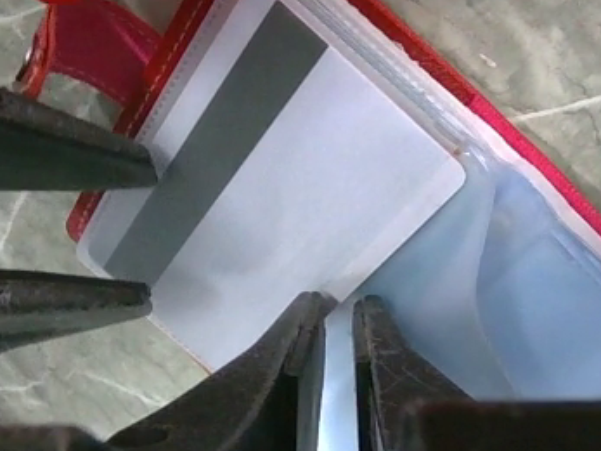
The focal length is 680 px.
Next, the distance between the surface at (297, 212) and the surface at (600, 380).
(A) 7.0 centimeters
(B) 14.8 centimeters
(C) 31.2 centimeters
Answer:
A
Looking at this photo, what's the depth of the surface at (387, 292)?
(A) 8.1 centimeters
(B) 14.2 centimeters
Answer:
B
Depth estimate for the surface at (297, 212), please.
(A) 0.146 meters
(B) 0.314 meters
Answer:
A
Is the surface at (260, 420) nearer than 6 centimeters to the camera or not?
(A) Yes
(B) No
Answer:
B
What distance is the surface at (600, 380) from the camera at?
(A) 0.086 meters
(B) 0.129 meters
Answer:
B
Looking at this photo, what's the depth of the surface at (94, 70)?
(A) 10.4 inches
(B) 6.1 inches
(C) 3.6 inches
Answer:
B
